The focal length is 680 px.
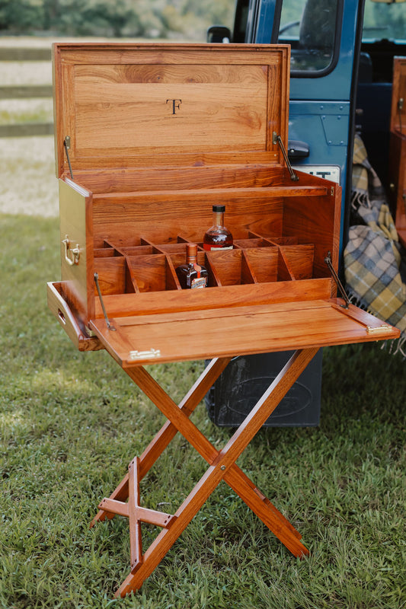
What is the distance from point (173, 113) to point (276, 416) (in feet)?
4.72

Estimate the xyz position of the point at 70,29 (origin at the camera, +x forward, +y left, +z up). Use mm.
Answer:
(24094, 4685, 9734)

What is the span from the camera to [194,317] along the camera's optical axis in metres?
2.20

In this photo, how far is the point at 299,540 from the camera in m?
2.50

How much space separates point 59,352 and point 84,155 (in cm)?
187

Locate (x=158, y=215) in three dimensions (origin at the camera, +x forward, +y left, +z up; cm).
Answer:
(266, 18, 35)

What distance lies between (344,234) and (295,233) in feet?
1.34

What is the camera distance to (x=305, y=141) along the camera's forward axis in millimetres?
2924

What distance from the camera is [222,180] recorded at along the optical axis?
8.82ft

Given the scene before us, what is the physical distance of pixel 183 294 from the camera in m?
2.25

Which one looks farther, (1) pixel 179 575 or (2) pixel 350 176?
(2) pixel 350 176

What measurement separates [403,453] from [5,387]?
6.77ft

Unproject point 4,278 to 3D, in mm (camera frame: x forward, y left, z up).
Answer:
(5238, 1522, 202)

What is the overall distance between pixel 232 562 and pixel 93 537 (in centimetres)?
52

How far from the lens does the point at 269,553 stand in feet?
8.21

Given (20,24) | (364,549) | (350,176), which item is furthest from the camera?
(20,24)

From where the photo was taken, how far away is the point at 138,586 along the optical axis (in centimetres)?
228

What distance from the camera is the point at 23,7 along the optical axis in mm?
23266

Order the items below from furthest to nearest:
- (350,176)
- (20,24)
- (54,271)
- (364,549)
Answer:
(20,24) > (54,271) > (350,176) > (364,549)

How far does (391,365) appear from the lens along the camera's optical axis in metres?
4.09

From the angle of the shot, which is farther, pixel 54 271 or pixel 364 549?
pixel 54 271

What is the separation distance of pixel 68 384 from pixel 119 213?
1.41m

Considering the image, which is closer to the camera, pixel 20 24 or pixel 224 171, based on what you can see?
pixel 224 171
